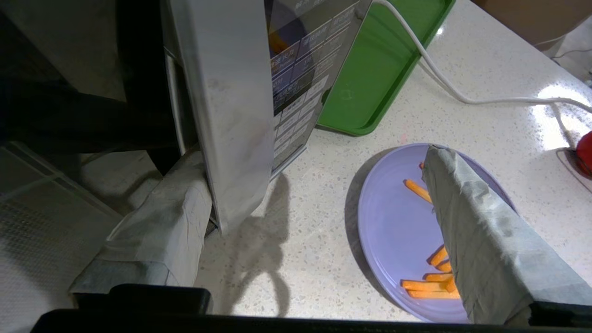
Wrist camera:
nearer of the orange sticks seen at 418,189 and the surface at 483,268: the surface at 483,268
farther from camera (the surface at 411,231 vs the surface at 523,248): the surface at 411,231
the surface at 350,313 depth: 28.4 cm
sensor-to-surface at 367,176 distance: 31.3 cm
